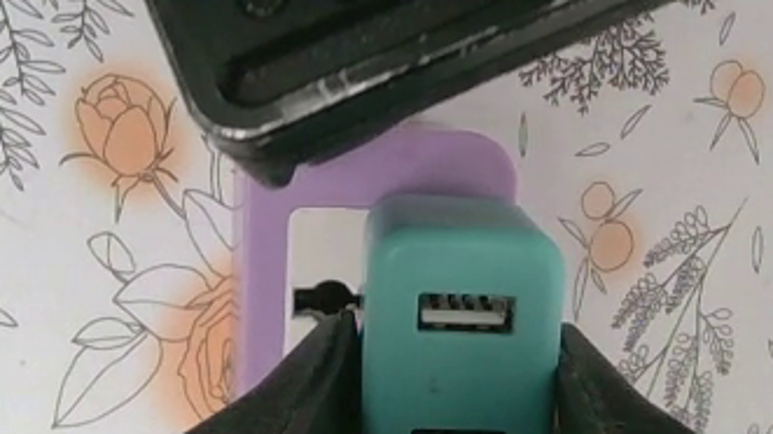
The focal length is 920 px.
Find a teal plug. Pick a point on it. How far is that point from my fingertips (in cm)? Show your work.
Where the fingertips would meet: at (451, 340), depth ≈ 14.9 cm
Teal plug: at (465, 278), depth ≈ 12.0 cm
Ahead = object depth - fingertip depth = 12.0 - 14.9 = -2.9 cm
Right of the fingertips ≈ 0.2 cm
Down from the fingertips ≈ -1.2 cm
Total distance = √(ahead² + right² + down²) = √((-2.9)² + 0.2² + (-1.2)²) = 3.1 cm
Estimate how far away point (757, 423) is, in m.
0.228
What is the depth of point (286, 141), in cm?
7.7
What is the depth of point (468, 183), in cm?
16.5
